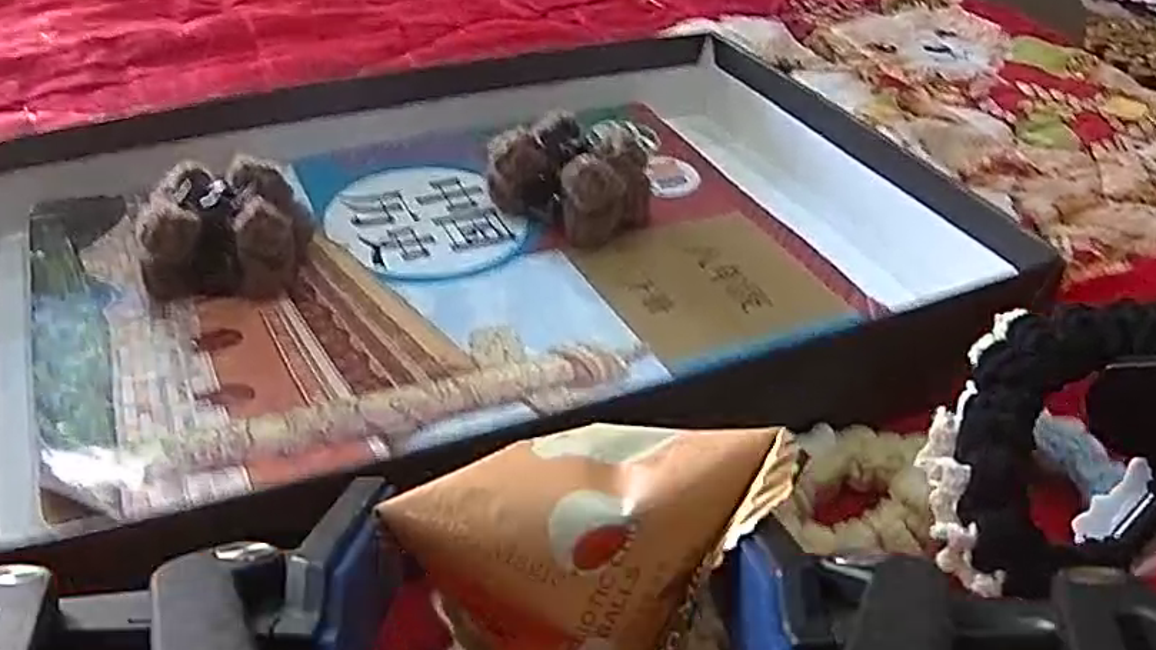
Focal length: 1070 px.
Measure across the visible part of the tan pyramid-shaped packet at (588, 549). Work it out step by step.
True size: about 4.7 cm
Edge pixels: (473, 640), (743, 428)
Size in the image = sqrt((743 - 473)^2 + (640 - 428)^2) = 343 px
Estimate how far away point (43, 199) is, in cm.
37.0
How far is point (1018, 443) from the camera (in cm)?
17.5
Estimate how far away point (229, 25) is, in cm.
54.8
